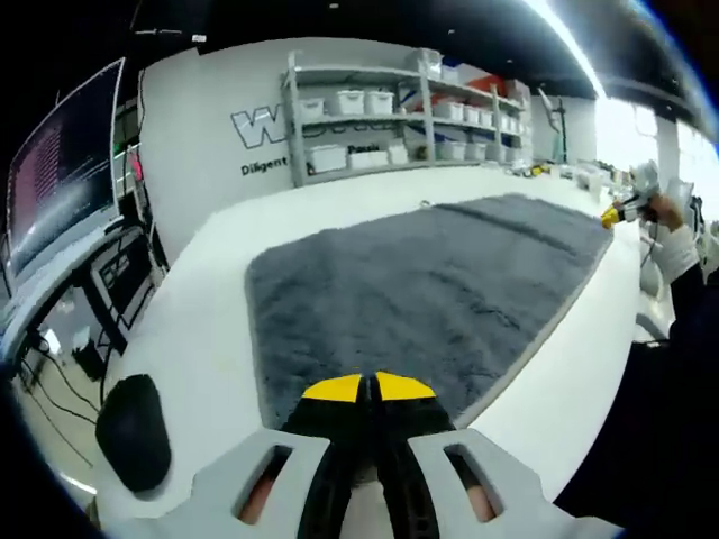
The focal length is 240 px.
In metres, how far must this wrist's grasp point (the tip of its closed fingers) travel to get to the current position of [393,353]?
0.038

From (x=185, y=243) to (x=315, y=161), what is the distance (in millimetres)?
1736

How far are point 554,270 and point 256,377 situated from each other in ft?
1.036

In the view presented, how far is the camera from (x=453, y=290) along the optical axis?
0.686ft

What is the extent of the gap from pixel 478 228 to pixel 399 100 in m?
3.249

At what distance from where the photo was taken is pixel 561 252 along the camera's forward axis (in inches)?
9.76

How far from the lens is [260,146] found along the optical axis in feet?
7.300

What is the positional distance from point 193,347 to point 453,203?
1.646 feet

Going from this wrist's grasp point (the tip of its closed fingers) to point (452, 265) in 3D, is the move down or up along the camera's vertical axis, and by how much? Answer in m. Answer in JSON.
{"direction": "up", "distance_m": 0.054}

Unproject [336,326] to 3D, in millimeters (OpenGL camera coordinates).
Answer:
(-21, -46, -184)

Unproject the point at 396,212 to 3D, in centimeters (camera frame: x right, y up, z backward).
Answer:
(6.5, 11.1, -46.4)

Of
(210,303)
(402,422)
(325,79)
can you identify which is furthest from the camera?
(325,79)

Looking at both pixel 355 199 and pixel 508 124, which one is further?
pixel 508 124

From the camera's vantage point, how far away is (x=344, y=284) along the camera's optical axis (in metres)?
0.238

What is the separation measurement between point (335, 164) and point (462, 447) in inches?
102.60

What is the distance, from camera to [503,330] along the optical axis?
0.510ft

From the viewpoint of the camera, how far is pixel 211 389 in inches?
5.16

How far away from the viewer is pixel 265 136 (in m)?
2.204

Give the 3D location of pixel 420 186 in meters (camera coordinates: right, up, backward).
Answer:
(0.183, 0.261, -0.718)

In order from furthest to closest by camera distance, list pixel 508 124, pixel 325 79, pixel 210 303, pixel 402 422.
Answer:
1. pixel 508 124
2. pixel 325 79
3. pixel 210 303
4. pixel 402 422

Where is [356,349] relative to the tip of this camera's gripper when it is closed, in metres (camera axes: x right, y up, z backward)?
(-0.002, -0.006, -0.036)

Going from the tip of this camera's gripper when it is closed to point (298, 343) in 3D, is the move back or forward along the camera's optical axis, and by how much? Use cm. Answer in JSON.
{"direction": "forward", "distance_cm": 4.4}

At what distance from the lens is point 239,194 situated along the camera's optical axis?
2329mm

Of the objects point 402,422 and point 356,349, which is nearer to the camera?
point 402,422

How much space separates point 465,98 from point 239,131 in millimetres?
3411

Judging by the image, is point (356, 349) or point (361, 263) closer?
point (356, 349)

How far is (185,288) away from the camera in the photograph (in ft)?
0.903
